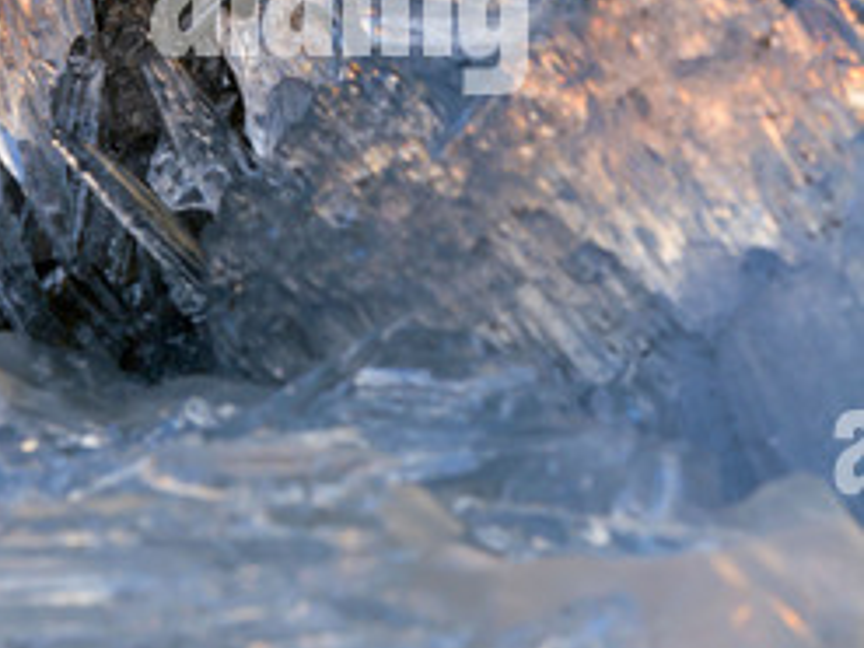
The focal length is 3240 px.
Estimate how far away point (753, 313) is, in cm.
149.6
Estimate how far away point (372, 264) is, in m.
1.564
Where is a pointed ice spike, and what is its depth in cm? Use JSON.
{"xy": [134, 208], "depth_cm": 168.9}
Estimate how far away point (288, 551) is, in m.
1.377
